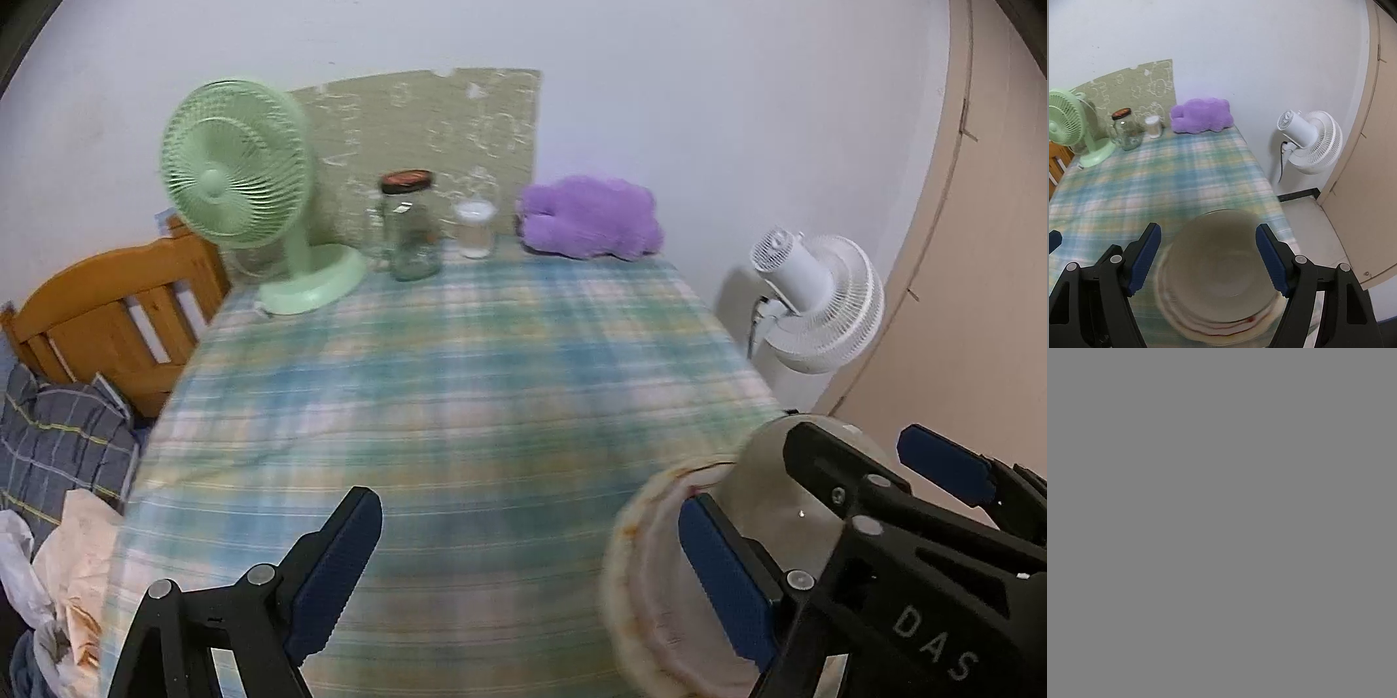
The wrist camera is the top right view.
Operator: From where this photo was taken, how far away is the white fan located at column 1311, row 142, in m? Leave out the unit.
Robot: 0.580
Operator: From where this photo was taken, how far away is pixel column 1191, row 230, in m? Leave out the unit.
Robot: 0.174
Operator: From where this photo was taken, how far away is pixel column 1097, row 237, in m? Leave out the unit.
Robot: 0.269
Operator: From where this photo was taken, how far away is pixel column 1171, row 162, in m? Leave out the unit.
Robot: 0.459
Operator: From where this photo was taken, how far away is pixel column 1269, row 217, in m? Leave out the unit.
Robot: 0.333
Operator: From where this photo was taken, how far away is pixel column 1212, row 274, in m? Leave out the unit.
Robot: 0.153
